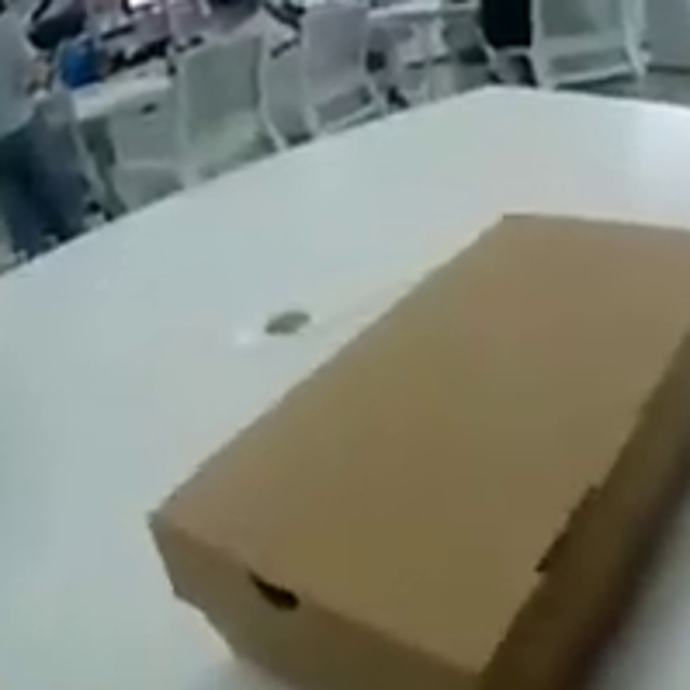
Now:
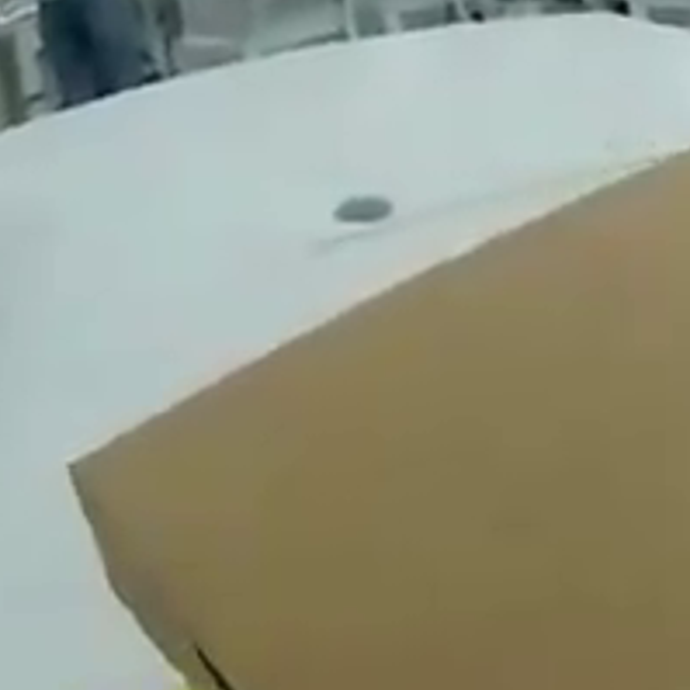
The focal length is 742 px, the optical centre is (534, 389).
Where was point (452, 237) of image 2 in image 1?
[356, 331]
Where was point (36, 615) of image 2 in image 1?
[92, 646]
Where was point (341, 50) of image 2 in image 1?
[273, 164]
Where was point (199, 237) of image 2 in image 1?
[164, 363]
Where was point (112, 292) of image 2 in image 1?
[105, 417]
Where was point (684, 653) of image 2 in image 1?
[432, 556]
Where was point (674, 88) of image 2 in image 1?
[544, 157]
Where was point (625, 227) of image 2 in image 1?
[436, 317]
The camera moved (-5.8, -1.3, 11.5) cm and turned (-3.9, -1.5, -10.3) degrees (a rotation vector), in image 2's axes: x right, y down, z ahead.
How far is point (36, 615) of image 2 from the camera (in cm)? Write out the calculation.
Match in image 1: (92, 646)
Lens distortion: too large to triangulate
Estimated depth ≈ 21.1 cm
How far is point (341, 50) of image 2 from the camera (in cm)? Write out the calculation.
Match in image 1: (273, 164)
Lens distortion: too large to triangulate
Estimated depth ≈ 87.7 cm
